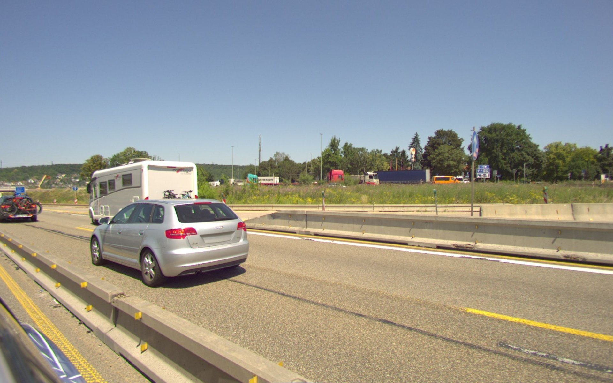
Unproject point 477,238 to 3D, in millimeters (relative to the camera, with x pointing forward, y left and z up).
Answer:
(7356, -4053, -1084)

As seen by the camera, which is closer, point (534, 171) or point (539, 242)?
point (539, 242)

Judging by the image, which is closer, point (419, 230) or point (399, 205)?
point (419, 230)

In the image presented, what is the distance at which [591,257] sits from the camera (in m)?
5.96

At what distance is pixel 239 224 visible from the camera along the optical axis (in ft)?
17.6

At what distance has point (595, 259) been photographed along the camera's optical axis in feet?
19.4

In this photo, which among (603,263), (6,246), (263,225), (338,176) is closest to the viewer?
(263,225)

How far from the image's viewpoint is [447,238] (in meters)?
7.77

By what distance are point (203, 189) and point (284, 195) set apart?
1682 centimetres

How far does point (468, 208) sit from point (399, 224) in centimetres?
1436

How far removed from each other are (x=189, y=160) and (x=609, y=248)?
12528 mm

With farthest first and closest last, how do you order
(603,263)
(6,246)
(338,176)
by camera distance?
(338,176), (6,246), (603,263)

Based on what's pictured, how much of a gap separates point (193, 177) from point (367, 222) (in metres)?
7.47

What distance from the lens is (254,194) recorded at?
104 ft

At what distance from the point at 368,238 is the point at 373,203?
15.3 meters

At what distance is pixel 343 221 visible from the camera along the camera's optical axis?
9.81 meters

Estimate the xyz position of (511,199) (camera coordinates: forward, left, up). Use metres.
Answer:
(20.71, -13.62, -0.53)

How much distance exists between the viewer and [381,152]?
71.9m

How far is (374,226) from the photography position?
909 centimetres

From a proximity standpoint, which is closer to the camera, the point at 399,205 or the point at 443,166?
the point at 399,205

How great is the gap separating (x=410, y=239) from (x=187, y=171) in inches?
349

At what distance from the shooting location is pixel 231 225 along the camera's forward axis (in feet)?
17.2

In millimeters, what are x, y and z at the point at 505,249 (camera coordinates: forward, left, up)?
(6909, -4424, -1249)
